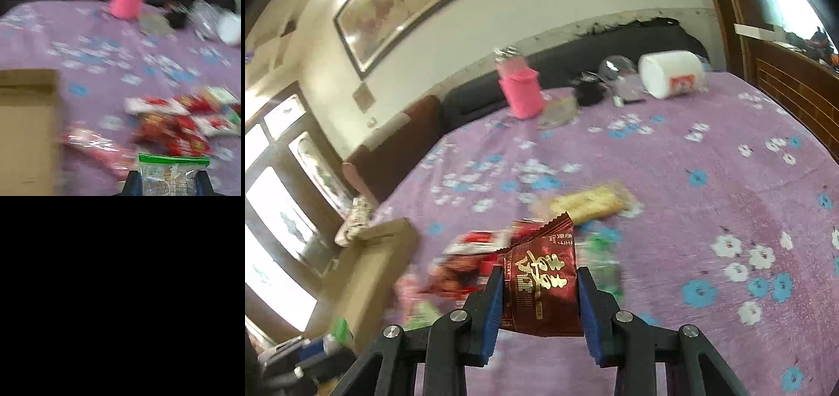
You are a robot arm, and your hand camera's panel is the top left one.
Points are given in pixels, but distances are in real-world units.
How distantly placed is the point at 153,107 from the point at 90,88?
0.097 metres

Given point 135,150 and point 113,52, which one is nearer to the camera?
point 135,150

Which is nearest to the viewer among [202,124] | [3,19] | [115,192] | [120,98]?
[115,192]

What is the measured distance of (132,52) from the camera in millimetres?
417

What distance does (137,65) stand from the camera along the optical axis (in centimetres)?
37.9

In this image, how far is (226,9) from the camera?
1.368 metres

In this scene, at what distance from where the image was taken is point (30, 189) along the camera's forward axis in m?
0.186

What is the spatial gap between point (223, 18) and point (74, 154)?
54.0 centimetres

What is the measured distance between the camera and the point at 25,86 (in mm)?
283

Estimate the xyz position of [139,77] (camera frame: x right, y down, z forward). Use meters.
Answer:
(0.031, -0.034, 0.352)

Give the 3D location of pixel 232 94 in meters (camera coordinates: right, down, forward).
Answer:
(0.195, -0.008, 0.343)

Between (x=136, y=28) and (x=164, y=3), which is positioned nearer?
(x=136, y=28)

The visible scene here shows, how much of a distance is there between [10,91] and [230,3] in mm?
1629

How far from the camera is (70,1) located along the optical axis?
0.643m

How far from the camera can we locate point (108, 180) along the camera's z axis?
0.681 feet

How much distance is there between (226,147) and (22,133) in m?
0.258

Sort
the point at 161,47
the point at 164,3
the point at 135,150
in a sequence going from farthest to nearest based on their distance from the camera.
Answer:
the point at 164,3 → the point at 161,47 → the point at 135,150

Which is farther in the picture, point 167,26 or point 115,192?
point 167,26

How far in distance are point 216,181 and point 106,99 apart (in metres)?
0.179

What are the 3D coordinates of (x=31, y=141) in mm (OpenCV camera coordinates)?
(-105, 47, 231)

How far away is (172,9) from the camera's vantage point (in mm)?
551

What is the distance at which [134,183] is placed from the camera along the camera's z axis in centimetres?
10.1

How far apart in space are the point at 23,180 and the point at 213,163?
0.703ft
